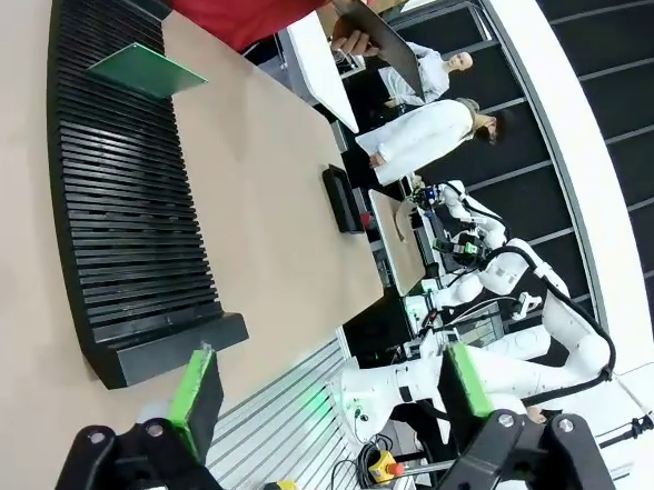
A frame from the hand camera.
**How far is the spot at (x=653, y=232) away from the PCB at (x=146, y=71)? A rough figure will do.**
5.5 meters

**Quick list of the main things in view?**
Black slotted rack, green board, table, robot arms, gripper, people

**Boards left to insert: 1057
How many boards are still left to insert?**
1057 boards

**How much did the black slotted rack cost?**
Can't tell from a photo

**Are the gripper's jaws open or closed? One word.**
Open

